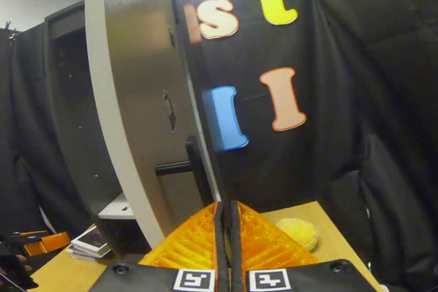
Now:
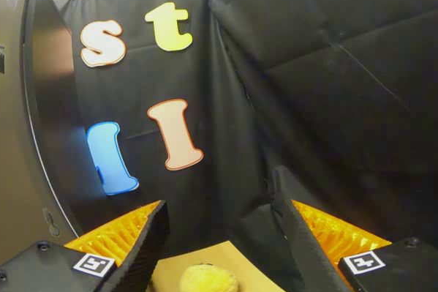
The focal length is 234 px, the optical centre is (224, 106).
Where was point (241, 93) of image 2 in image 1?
[343, 65]
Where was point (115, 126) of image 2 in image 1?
[232, 90]
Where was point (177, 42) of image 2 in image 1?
[283, 17]
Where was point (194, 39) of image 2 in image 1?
[298, 14]
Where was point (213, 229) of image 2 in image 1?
[305, 189]
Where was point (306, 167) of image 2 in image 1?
[393, 137]
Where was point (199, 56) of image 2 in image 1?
[304, 30]
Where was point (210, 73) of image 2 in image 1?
[315, 46]
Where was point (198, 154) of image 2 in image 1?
[302, 117]
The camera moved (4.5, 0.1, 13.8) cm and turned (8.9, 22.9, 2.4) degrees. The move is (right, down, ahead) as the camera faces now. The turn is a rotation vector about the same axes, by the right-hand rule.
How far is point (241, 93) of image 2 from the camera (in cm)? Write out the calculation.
In image 1: (343, 65)
Lens distortion: too large to triangulate
Estimated depth ≈ 99.5 cm
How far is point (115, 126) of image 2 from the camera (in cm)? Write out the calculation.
In image 1: (232, 90)
Lens distortion: too large to triangulate
Estimated depth ≈ 78.4 cm
